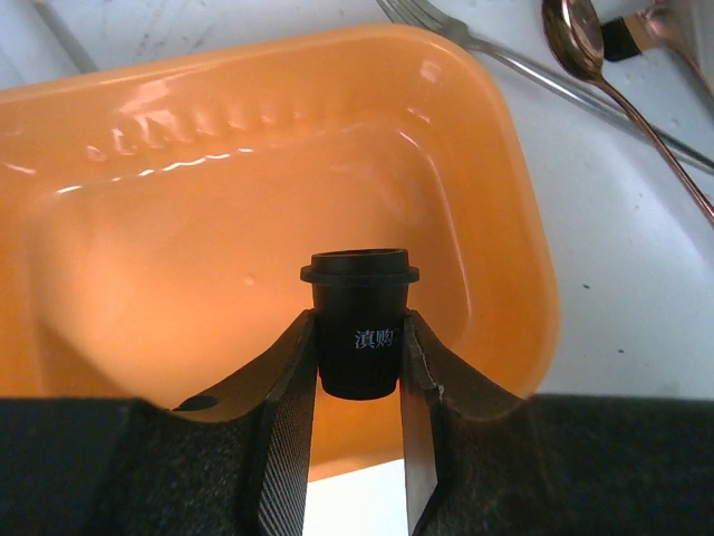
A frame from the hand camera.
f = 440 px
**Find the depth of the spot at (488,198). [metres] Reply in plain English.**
It's roughly 0.193 m from the lens.

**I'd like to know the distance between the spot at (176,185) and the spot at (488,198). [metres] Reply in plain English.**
It comes to 0.153 m.

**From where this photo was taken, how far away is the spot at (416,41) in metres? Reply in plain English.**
It's 0.173 m away.

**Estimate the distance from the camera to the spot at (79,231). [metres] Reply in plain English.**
It's roughly 0.218 m from the lens.

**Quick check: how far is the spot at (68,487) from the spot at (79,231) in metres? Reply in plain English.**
I get 0.226 m.

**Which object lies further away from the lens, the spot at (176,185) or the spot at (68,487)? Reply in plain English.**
Probably the spot at (176,185).

